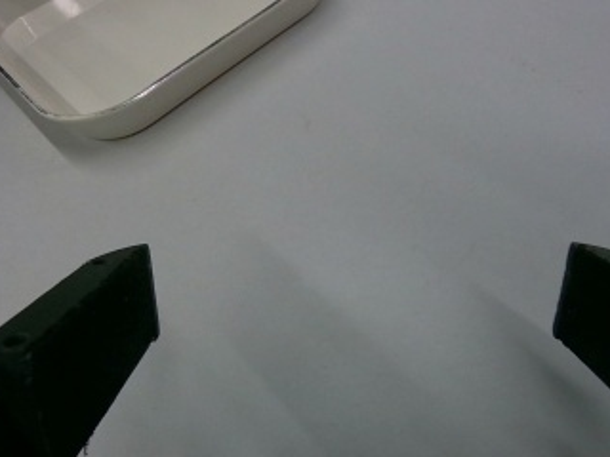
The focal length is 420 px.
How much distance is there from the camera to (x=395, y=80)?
0.547 feet

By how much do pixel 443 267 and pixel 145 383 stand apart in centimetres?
9.1

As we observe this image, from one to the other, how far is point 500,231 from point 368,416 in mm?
68

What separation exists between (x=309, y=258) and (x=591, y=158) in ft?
0.328

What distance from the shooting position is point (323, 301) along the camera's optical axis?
12.1cm

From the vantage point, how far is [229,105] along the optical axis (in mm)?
173

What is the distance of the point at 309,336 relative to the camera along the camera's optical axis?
0.116 m

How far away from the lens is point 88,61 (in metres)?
0.200

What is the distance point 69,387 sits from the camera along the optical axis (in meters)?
0.064

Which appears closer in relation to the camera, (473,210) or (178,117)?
(473,210)

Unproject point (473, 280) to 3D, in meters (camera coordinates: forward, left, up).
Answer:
(0.118, -0.049, -0.015)

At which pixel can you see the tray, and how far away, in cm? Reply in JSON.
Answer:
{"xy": [122, 86], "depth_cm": 18.5}

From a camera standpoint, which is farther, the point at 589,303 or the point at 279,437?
the point at 279,437

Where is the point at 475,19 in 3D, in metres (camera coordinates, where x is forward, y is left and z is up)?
(0.181, -0.076, 0.093)

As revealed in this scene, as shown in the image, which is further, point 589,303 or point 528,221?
point 528,221

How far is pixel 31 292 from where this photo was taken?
0.450ft

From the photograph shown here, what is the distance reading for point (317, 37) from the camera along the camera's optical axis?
19.0 cm

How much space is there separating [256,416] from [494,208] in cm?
9.4
